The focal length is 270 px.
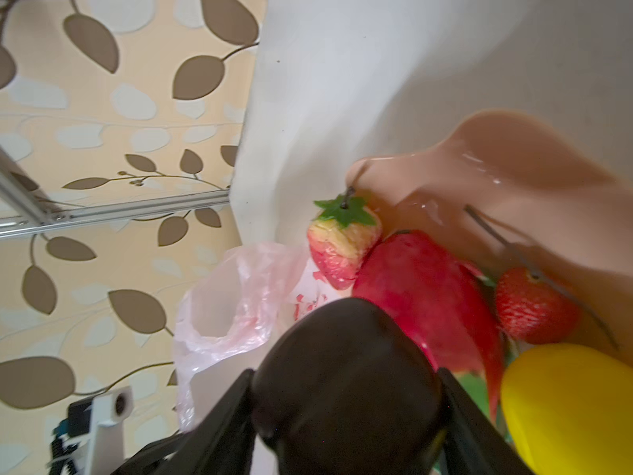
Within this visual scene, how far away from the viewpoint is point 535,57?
12.6 cm

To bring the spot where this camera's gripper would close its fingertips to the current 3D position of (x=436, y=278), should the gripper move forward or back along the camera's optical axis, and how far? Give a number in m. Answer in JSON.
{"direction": "forward", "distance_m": 0.052}

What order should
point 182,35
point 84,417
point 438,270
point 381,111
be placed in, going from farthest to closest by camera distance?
1. point 182,35
2. point 84,417
3. point 381,111
4. point 438,270

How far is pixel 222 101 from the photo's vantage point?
560 millimetres

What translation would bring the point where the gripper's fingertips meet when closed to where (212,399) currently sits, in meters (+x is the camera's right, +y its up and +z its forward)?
(-0.125, -0.120, 0.217)

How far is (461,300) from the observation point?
14.2 cm

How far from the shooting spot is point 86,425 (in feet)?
1.07

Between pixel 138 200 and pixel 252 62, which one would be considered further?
pixel 138 200

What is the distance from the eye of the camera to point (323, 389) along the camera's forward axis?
75 millimetres

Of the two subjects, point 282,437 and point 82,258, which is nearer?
point 282,437

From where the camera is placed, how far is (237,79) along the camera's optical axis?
1.713 feet

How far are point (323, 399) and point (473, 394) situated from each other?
9.6cm

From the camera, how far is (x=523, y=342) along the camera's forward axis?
0.14 meters

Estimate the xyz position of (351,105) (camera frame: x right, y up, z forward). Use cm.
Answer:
(3.5, 11.8, 25.2)

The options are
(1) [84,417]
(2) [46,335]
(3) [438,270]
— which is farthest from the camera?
(2) [46,335]

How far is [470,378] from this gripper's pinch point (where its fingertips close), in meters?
0.08

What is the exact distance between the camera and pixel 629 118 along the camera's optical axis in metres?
0.10

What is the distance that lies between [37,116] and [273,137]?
0.40 meters

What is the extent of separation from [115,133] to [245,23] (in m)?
0.33

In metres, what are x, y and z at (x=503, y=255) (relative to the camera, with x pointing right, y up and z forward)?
(0.117, -0.011, 0.156)

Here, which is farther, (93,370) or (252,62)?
(93,370)

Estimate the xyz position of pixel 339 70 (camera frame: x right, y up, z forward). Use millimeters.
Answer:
(23, 152, 257)

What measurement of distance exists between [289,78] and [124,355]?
2.380ft

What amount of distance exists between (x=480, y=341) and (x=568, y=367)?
0.04 meters

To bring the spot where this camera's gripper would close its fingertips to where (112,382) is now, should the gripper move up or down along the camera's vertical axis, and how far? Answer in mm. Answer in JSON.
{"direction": "down", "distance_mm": 270}

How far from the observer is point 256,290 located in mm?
248

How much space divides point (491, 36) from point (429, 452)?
18.7 cm
